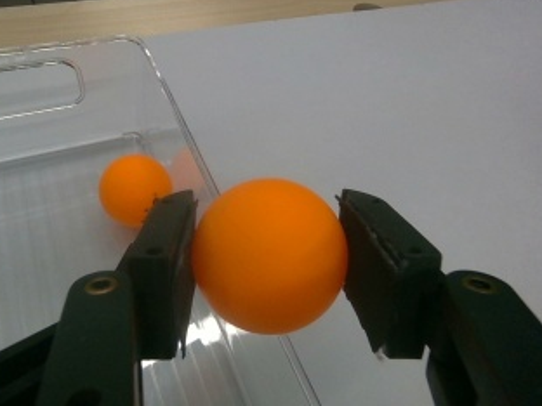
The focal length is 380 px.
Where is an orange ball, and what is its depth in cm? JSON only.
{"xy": [134, 184], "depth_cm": 19.6}
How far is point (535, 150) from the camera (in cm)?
32.3
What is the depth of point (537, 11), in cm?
46.7
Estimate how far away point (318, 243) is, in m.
0.083
